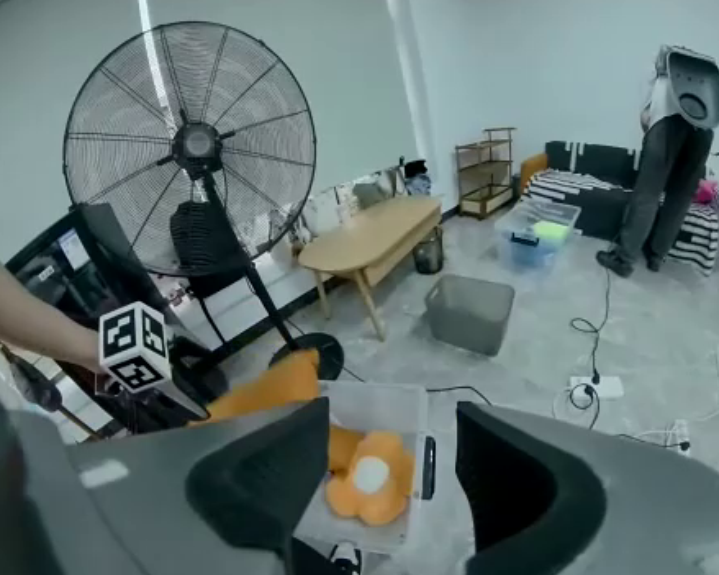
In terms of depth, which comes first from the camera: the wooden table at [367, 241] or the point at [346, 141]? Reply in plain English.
Measured from the camera, the closer of the wooden table at [367, 241] and the point at [346, 141] is the wooden table at [367, 241].
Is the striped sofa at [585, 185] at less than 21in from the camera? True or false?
false
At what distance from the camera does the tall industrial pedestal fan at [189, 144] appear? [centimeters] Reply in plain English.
The distance from the camera to the tall industrial pedestal fan at [189, 144] is 58.4cm.
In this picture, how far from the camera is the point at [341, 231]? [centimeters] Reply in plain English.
From where the picture was taken, the point at [341, 231] is about 137.7cm away.
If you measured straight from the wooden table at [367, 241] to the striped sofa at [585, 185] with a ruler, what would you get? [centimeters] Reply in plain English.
The 3D distance between the wooden table at [367, 241] and the striped sofa at [585, 185] comes to 172.5cm.
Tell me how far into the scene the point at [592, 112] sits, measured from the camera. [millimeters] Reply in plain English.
In camera coordinates, the point at [592, 112] has a depth of 1253mm.
